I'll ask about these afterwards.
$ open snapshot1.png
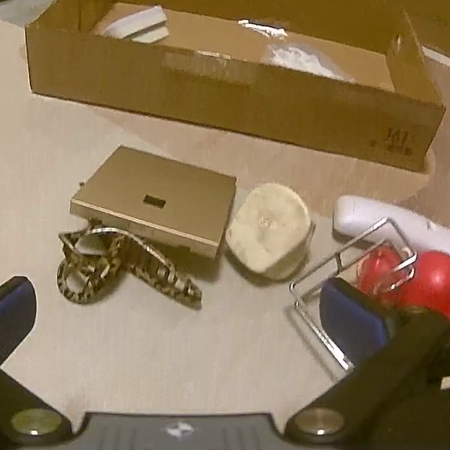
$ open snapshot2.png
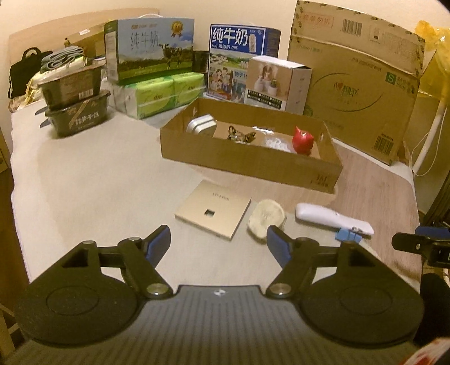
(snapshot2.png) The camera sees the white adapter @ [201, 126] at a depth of 0.396 m.
